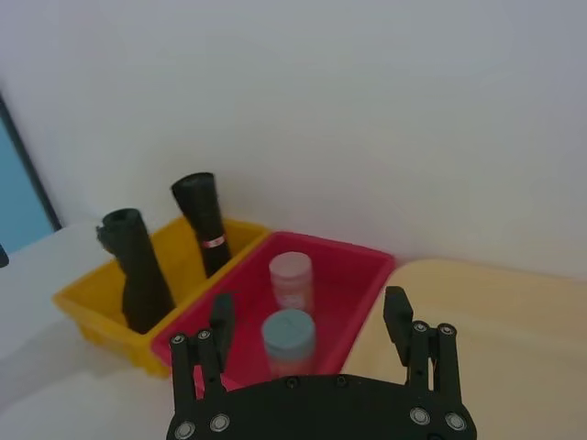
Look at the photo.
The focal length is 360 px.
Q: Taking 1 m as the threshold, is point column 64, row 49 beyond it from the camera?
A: nope
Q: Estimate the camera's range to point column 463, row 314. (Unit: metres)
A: 0.412 m
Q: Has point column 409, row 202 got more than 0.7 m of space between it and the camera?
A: nope
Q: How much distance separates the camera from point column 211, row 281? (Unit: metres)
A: 0.428 m
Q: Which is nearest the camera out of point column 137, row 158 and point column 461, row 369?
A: point column 461, row 369
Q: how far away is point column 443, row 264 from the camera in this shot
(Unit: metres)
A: 0.405 m
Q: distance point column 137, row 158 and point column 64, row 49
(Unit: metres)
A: 0.202 m
